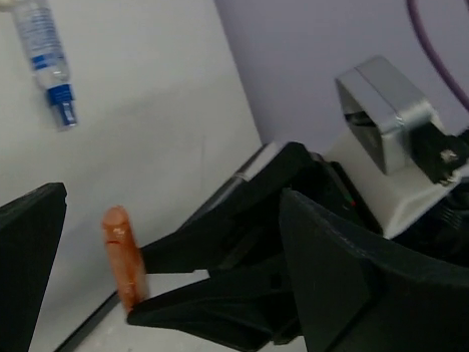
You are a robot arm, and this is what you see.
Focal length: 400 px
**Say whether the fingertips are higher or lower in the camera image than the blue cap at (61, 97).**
In the camera image, the fingertips appear lower than the blue cap at (61, 97).

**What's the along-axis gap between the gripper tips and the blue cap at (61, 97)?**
The blue cap at (61, 97) is 19.1 cm ahead.

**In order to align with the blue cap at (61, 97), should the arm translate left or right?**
left

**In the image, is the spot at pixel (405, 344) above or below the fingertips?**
In the image, the spot at pixel (405, 344) is below the fingertips.

